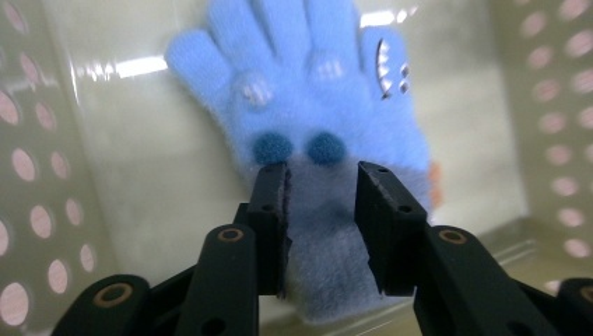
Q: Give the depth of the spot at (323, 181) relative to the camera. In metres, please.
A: 0.097 metres
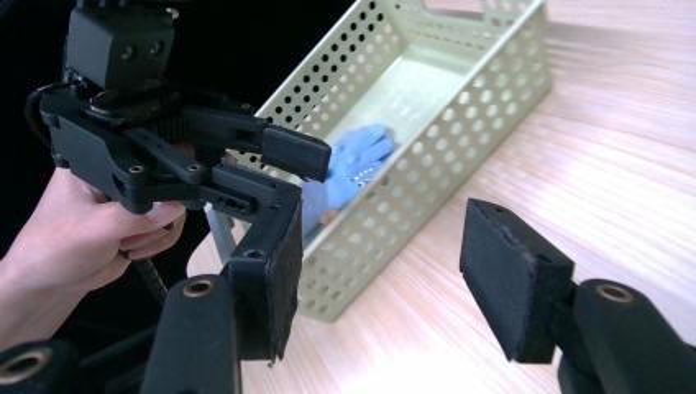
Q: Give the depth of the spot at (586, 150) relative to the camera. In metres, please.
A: 0.242 metres
